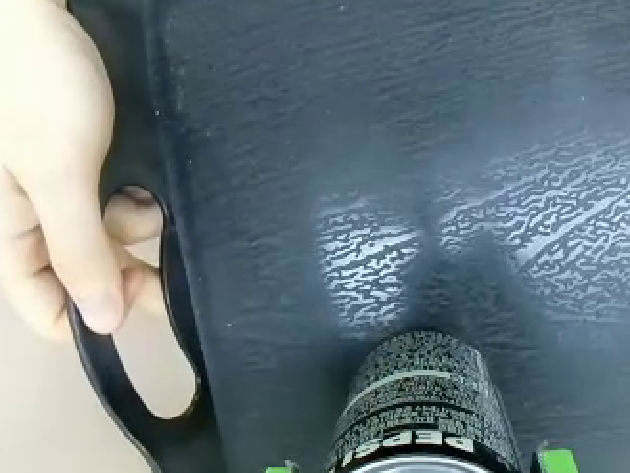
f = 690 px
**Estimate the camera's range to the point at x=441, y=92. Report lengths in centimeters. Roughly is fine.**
Roughly 26 cm from the viewpoint.

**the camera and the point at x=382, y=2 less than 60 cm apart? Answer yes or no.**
Yes

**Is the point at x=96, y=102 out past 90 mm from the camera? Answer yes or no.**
Yes

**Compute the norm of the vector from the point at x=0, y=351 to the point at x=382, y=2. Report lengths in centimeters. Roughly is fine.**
~37 cm

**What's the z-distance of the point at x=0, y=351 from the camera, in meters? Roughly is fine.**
Estimated at 0.47 m.

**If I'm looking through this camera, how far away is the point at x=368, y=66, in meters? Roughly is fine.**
Looks like 0.26 m.

